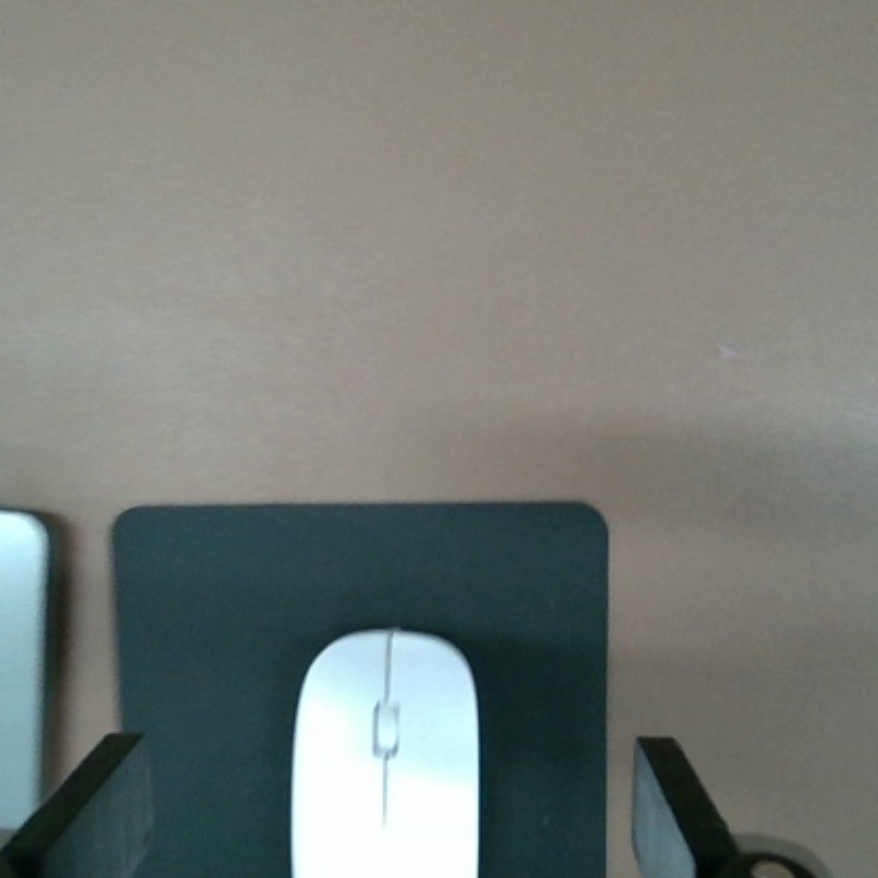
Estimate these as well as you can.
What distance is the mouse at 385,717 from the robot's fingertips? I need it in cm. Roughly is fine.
~10 cm
